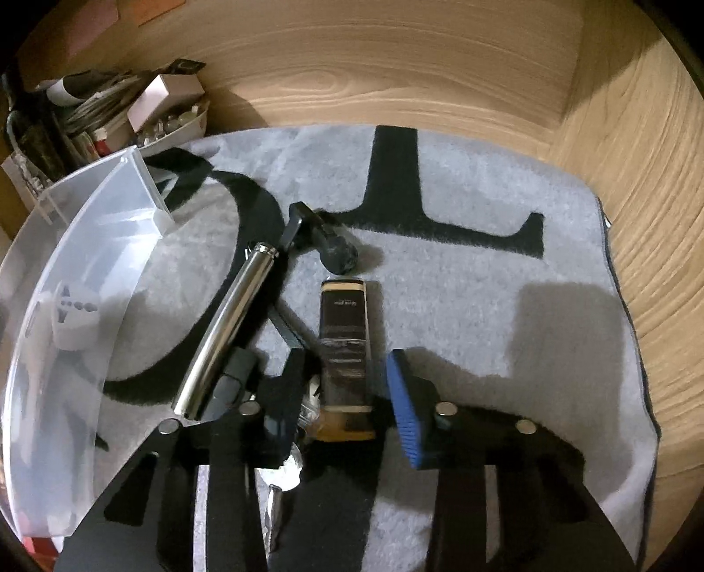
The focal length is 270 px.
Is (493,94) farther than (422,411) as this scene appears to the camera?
Yes

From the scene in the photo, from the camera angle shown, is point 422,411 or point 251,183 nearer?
point 422,411

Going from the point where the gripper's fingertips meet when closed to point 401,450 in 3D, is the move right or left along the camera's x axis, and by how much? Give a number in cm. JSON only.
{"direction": "right", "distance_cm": 2.4}

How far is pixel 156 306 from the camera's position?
145 mm

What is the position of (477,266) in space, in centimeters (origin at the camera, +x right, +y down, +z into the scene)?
(8.1, -1.6, 15.3)

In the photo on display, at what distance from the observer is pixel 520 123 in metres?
0.220

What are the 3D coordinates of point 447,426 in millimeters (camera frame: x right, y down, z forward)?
(30, 39, 68)

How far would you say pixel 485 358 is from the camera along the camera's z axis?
0.123 meters

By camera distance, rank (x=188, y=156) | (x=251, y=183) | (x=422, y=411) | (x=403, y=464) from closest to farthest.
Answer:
(x=422, y=411) → (x=403, y=464) → (x=251, y=183) → (x=188, y=156)

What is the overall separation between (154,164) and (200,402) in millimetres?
261

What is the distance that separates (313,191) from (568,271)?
199 millimetres

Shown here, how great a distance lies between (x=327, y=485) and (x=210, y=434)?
57 millimetres

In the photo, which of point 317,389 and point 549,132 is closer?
point 317,389

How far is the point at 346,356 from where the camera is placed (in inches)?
4.57

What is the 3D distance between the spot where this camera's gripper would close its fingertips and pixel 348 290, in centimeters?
3.8

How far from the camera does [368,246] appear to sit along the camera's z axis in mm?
163

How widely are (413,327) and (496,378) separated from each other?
0.170 ft

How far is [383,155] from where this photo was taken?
211mm

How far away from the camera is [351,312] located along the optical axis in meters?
0.127

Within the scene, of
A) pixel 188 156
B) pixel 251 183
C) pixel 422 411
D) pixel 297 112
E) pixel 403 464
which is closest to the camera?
pixel 422 411

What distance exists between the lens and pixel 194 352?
0.424ft

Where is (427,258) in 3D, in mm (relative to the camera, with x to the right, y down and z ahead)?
(49, -20, 158)

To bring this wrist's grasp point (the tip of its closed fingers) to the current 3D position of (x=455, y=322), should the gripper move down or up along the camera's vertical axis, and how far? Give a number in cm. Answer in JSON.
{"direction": "up", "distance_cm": 2.1}

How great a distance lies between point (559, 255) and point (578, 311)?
46 millimetres

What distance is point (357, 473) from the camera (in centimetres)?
9.8

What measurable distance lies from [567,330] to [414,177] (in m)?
0.157

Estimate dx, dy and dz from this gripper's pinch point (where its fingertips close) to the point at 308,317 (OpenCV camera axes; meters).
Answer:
(-0.020, -0.023, 0.010)
